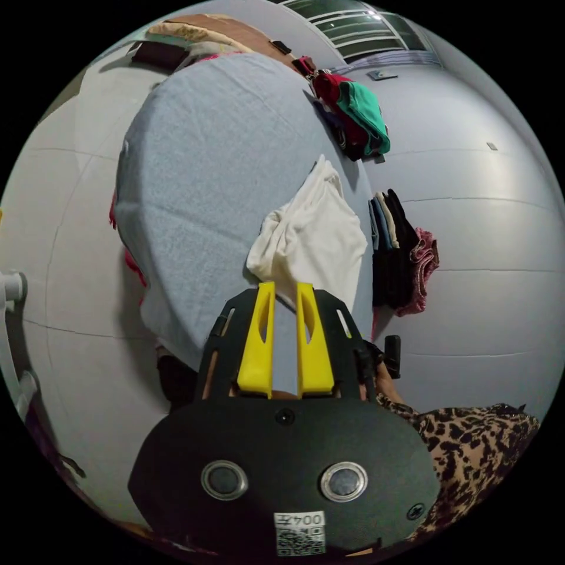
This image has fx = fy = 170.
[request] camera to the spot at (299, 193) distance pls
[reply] 22cm.
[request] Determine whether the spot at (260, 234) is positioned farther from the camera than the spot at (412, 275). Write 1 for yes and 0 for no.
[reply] 0
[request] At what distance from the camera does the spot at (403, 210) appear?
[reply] 67cm.
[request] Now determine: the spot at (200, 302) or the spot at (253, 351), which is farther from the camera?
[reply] The spot at (200, 302).
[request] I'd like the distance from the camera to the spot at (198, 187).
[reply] 12cm.
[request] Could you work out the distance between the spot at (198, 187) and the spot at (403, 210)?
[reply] 93cm.
